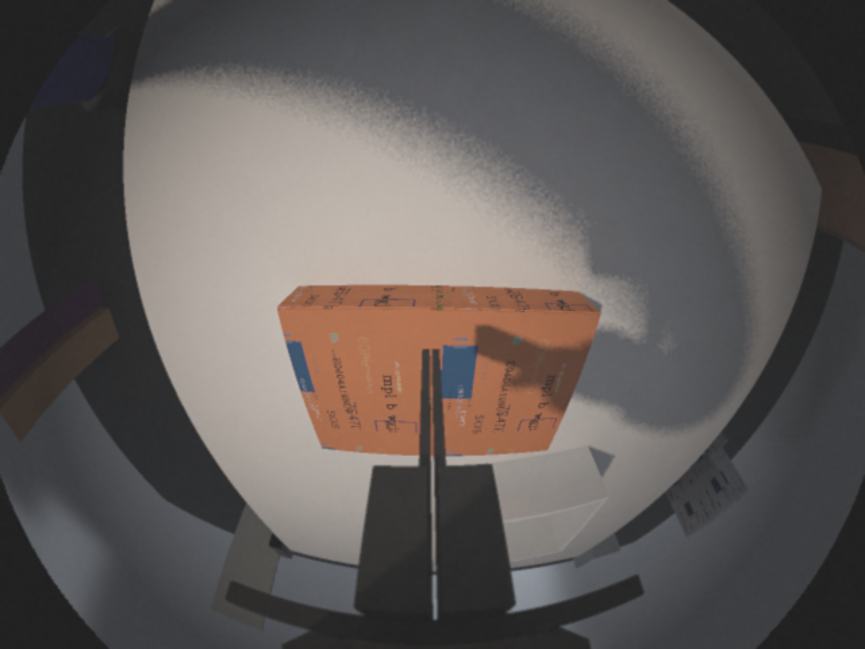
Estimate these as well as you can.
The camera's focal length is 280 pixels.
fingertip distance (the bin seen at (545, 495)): 21.8 centimetres
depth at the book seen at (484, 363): 16.8 centimetres
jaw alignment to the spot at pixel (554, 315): Right 7.1 centimetres, up 0.3 centimetres
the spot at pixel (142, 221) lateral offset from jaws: Left 25.2 centimetres
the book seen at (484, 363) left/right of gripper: Right
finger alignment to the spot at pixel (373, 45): Left 3.2 centimetres, up 16.2 centimetres
